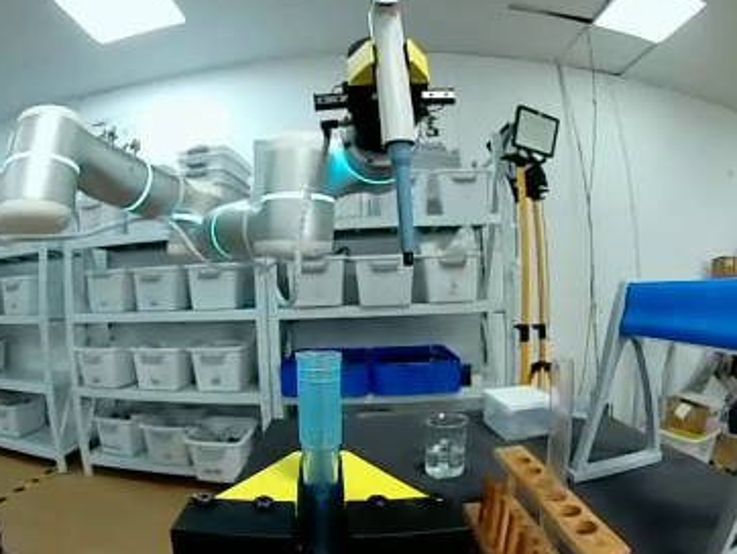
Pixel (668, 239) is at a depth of 2.7 m.
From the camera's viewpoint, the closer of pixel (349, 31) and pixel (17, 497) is pixel (17, 497).
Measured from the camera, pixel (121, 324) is 2.4 m away.
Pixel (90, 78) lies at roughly 2.4 m from the camera.
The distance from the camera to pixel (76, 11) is 1.6 m.
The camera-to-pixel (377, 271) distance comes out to 1.9 m.
